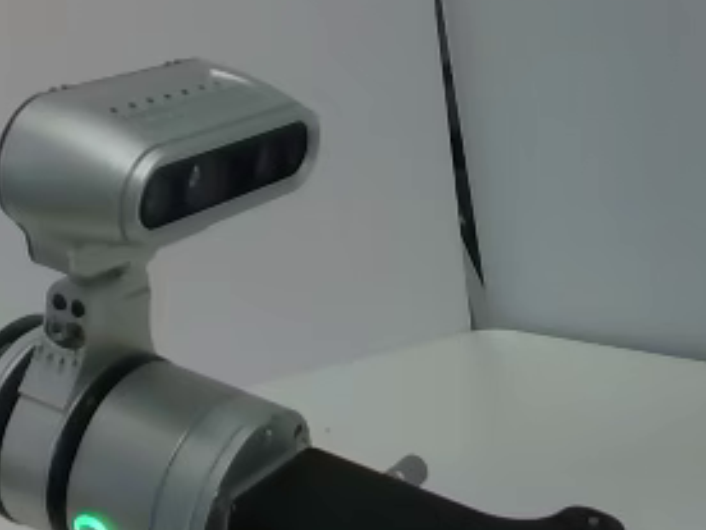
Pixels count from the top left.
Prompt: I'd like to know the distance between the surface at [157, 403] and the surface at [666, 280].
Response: It's about 506 mm.

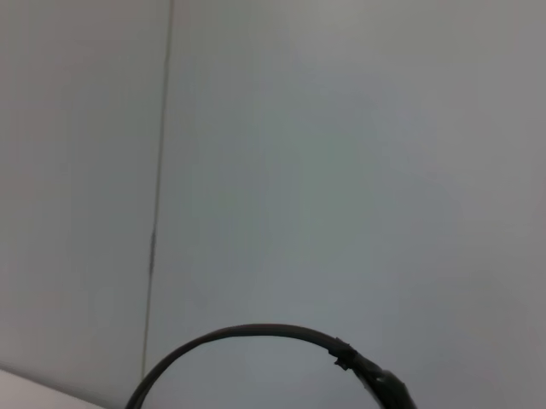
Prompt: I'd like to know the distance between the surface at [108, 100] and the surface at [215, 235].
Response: It's about 218 mm.

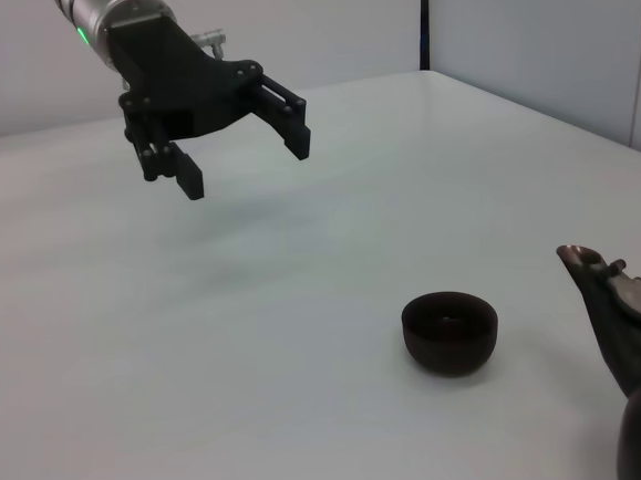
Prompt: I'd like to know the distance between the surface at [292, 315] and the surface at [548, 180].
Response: It's about 301 mm.

